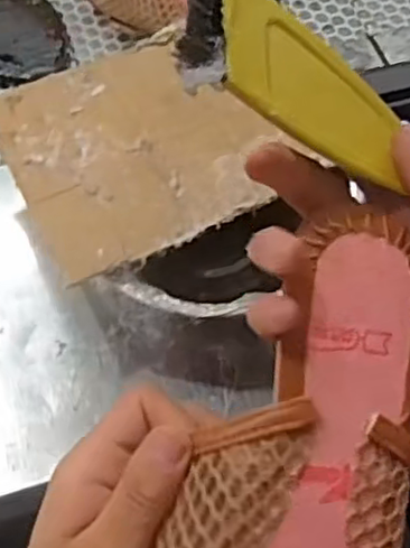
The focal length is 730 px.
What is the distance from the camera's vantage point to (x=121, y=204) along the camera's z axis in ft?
1.492

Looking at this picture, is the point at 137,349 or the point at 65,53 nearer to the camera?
the point at 137,349

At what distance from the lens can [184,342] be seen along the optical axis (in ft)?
1.589

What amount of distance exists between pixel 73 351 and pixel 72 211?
0.351 feet

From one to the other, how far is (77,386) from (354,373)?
246 millimetres

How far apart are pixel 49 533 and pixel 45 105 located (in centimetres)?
28.9

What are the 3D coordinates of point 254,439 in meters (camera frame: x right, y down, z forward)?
(0.018, 0.062, 0.286)

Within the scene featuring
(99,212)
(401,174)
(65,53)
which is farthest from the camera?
(65,53)

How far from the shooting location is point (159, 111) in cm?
48.6

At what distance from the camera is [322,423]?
292 mm

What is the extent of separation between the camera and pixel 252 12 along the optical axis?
283 mm

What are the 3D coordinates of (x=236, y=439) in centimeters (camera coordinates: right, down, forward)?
(1.2, 6.3, 29.0)

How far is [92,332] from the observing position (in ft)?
1.657

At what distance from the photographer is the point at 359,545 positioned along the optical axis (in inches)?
11.45

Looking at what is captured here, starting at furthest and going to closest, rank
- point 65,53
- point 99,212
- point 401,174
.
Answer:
point 65,53 > point 99,212 > point 401,174

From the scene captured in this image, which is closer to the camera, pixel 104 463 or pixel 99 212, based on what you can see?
pixel 104 463

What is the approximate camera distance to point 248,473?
28.2 cm

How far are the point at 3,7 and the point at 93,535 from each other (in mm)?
505

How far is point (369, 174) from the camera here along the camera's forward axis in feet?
0.985

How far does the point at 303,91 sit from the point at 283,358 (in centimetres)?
10.5

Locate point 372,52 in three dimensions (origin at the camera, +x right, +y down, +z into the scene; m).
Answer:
(0.149, -0.199, 0.658)
